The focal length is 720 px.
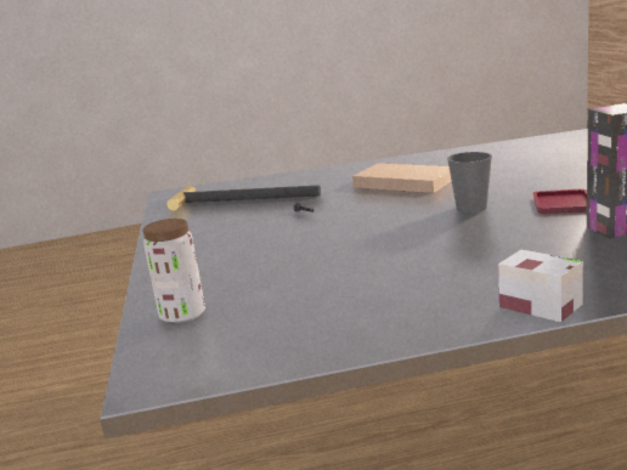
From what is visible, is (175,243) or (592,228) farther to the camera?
(592,228)

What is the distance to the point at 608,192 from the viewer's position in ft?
3.73

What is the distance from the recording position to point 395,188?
1576mm

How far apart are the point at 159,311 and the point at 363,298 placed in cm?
29.6

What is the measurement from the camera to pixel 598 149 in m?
1.15

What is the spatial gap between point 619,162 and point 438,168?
0.53m

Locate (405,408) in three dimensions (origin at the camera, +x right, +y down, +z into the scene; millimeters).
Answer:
(256, 483, 1972)

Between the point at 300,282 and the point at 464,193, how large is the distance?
408 millimetres

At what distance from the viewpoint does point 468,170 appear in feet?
4.37

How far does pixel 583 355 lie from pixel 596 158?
113.6 cm

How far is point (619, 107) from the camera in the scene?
1.14 metres

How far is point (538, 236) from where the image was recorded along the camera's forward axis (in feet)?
3.96

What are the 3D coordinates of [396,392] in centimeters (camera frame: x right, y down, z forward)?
(24.2, 45.7, 205.4)

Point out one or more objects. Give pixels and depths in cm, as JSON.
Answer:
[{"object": "jar", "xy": [174, 270], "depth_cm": 101.6}, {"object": "box", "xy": [541, 284], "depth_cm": 90.9}, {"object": "hammer", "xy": [241, 194], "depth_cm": 162.7}]

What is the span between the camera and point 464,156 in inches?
55.19

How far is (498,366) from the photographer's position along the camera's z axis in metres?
2.12
